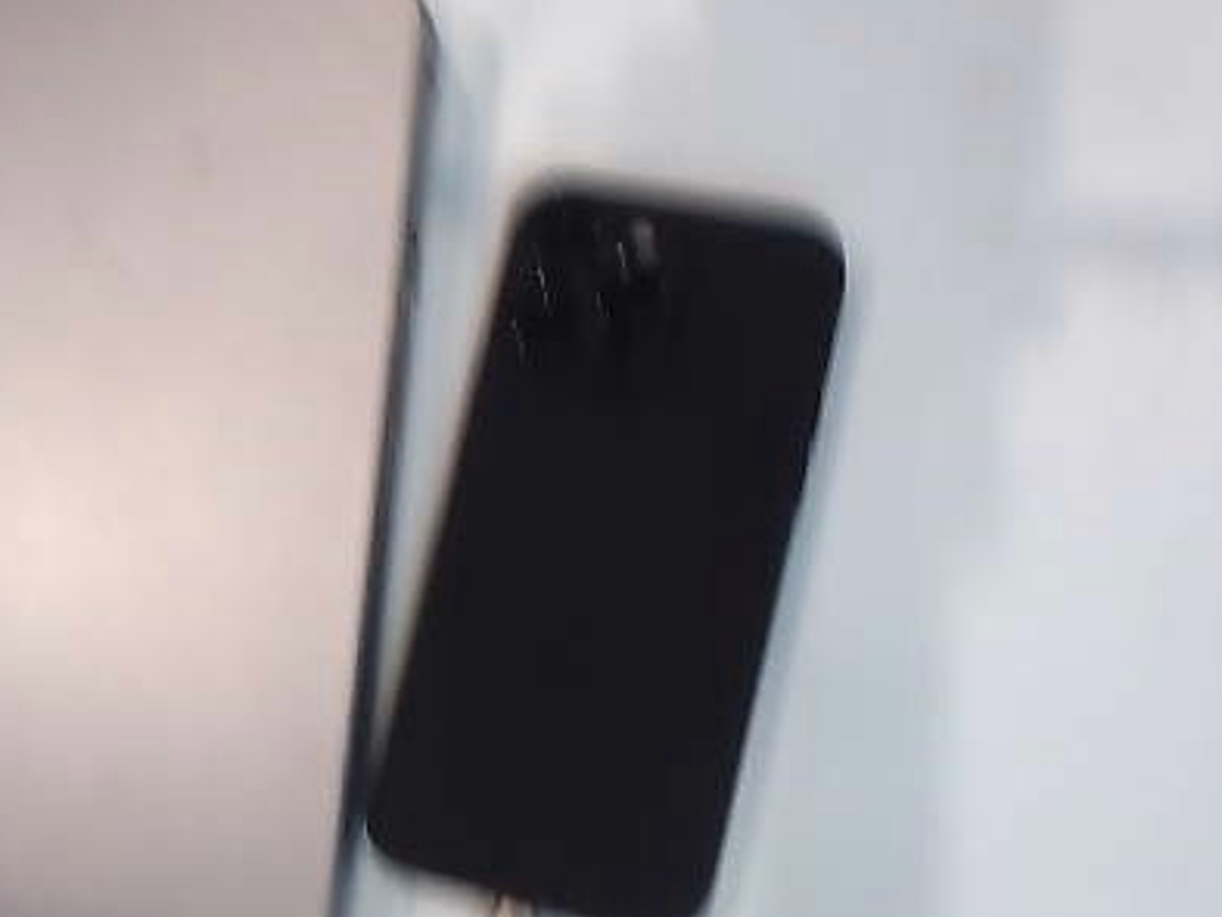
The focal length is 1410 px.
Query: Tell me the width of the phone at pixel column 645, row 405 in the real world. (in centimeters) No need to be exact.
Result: Approximately 8 centimeters.
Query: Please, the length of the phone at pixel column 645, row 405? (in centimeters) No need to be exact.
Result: Best guess, 16 centimeters.
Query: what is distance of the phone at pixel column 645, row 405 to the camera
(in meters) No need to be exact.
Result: Approximately 0.32 meters.
